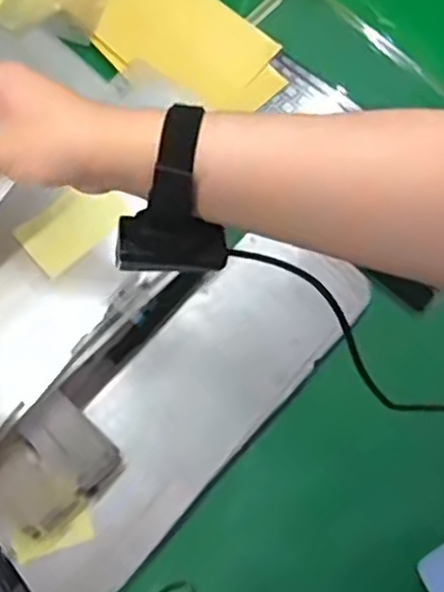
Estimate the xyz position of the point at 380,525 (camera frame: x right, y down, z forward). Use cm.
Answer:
(12.6, 18.9, 62.8)

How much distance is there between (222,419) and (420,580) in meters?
0.20

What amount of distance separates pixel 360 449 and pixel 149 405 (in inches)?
7.36

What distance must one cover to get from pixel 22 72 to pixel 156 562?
0.43 meters

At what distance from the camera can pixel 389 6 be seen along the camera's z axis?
1.18 m

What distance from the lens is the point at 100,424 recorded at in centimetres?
64.5

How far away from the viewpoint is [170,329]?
0.65m

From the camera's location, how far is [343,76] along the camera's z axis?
2.776ft

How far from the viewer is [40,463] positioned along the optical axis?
0.57 meters

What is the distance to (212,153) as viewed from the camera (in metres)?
0.38

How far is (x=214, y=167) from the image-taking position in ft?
1.27

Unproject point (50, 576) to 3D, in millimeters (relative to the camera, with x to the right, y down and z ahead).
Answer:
(-148, 237, 594)

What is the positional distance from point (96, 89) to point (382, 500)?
466 mm

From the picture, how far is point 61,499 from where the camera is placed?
0.59m

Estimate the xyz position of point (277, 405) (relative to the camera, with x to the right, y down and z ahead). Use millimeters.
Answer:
(47, 99, 670)

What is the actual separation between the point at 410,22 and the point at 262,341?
77.5 cm

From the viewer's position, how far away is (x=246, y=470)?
637mm

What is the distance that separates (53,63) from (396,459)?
0.49 meters
